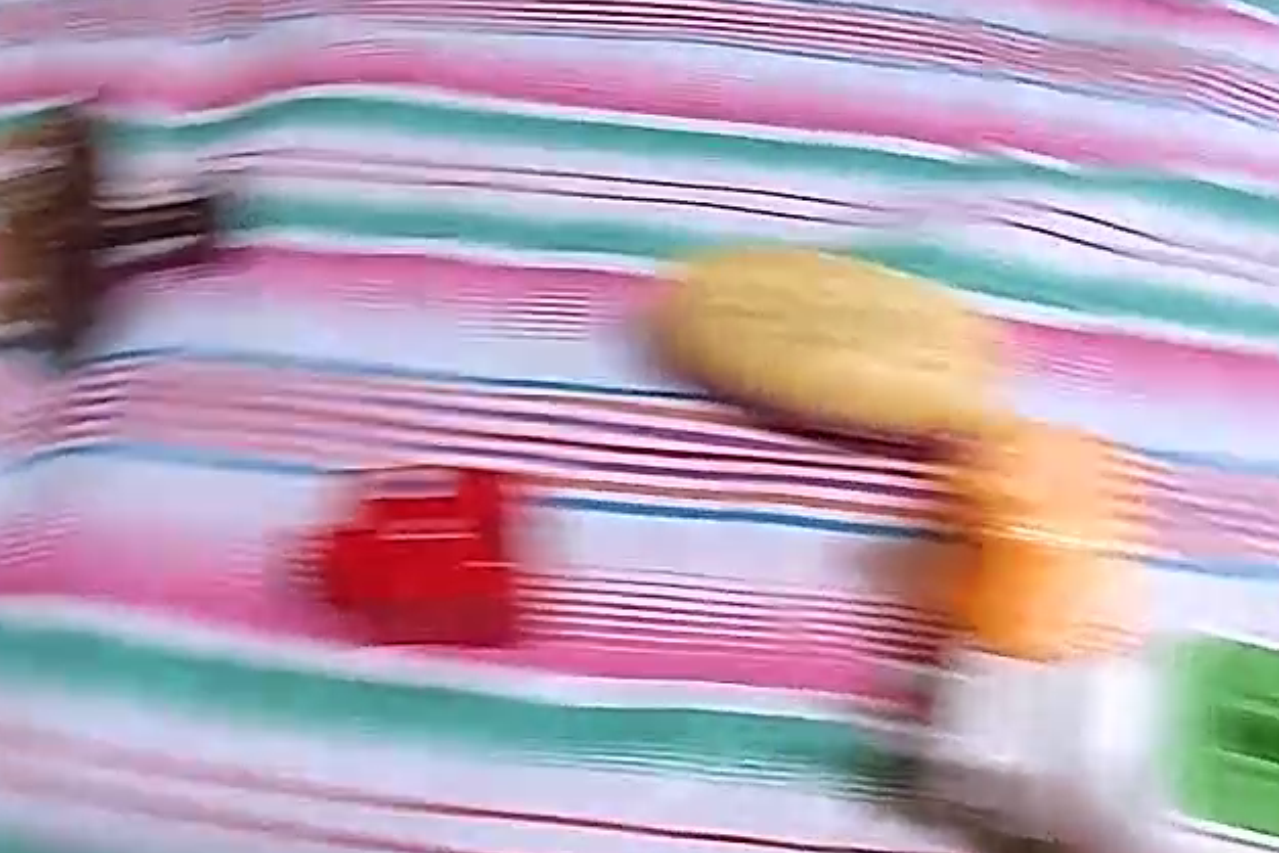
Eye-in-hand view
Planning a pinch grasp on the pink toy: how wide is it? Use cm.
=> No pink toy in view, so I can't say.
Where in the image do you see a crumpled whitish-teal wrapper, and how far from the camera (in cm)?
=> I'd need a view that shows the crumpled whitish-teal wrapper, and this one doesn't.
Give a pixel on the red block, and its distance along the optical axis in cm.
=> 428,559, 22.4 centimetres
